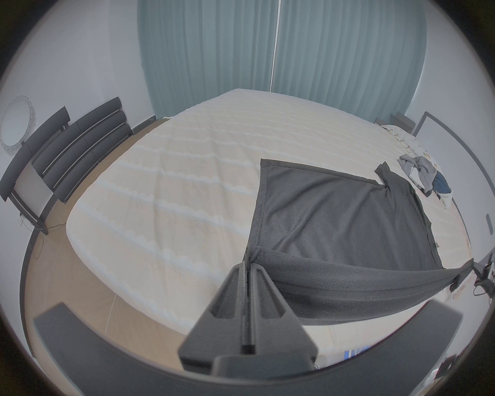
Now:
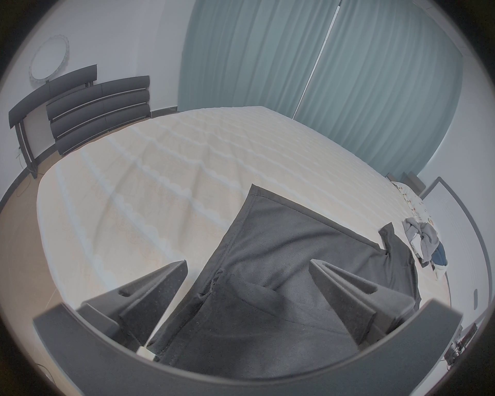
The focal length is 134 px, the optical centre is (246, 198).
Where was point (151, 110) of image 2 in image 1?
[132, 127]
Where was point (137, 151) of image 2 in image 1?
[154, 163]
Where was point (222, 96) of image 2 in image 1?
[195, 90]
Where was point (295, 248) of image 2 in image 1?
[309, 195]
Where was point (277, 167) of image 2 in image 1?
[274, 141]
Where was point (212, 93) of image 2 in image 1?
[184, 92]
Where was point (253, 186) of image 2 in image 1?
[262, 159]
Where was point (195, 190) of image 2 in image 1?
[220, 176]
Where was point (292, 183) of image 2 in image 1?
[291, 150]
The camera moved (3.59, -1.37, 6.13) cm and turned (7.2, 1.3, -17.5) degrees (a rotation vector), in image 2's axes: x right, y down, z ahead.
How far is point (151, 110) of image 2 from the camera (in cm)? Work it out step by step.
In image 1: (132, 127)
Lens distortion: too large to triangulate
Depth by eye ≈ 134.7 cm
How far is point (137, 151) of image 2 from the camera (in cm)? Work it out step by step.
In image 1: (154, 163)
Lens distortion: too large to triangulate
Depth by eye ≈ 23.7 cm
